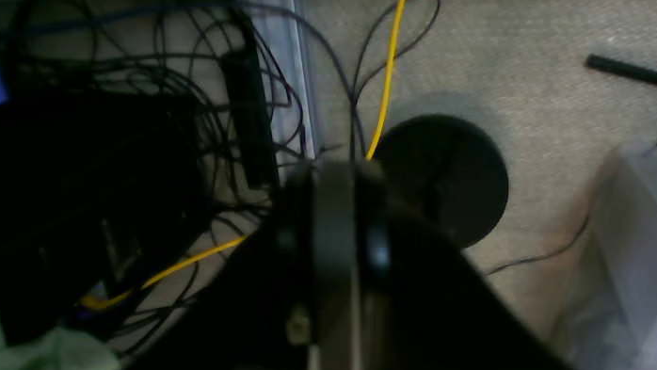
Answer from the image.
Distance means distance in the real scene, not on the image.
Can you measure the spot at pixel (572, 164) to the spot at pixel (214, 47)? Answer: I get 20.0 inches.
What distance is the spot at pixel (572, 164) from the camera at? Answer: Roughly 26.8 inches from the viewpoint.
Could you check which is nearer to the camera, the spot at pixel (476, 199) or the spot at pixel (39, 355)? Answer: The spot at pixel (39, 355) is in front.
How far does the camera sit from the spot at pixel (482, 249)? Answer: Maybe 30.0 inches.
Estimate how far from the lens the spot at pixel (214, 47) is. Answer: 28.4 inches.
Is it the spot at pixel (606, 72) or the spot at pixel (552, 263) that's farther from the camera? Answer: I think the spot at pixel (552, 263).
